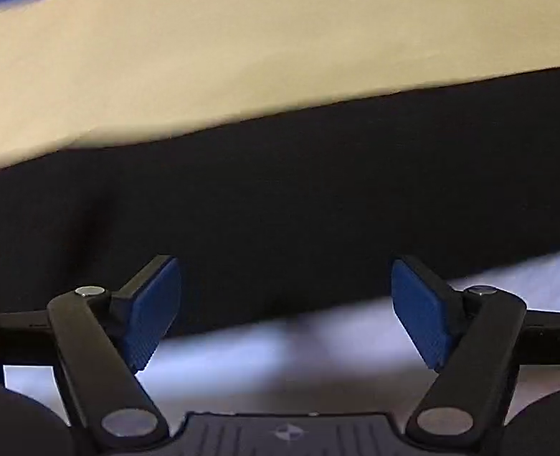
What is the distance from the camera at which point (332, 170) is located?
225 mm

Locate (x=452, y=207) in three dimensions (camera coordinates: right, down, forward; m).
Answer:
(0.071, -0.007, 0.212)

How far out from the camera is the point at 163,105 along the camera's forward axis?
269 millimetres

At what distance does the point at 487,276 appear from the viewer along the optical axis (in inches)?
7.64

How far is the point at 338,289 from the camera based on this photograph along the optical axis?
19.8cm

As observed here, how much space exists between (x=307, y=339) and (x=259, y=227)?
0.050 m

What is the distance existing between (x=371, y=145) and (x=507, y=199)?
65 mm

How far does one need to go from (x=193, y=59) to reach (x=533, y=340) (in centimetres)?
24.9

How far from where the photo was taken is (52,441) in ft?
0.180

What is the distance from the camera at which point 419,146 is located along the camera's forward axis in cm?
23.0

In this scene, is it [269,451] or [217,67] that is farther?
[217,67]

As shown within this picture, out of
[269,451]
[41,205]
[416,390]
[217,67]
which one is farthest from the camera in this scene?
[217,67]

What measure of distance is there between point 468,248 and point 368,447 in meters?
0.159

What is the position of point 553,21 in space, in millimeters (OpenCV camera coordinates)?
(161, -114, 264)

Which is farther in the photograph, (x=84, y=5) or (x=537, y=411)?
(x=84, y=5)

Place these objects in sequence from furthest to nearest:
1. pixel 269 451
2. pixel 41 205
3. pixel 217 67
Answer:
1. pixel 217 67
2. pixel 41 205
3. pixel 269 451

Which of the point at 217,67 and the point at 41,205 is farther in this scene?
the point at 217,67

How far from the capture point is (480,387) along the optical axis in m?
0.067

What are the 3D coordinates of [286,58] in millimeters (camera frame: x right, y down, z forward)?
(3, -91, 276)

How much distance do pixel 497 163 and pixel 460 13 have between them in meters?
0.111

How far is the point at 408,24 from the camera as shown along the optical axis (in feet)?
0.908

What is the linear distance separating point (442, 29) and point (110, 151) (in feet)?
0.620

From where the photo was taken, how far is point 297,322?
192 mm
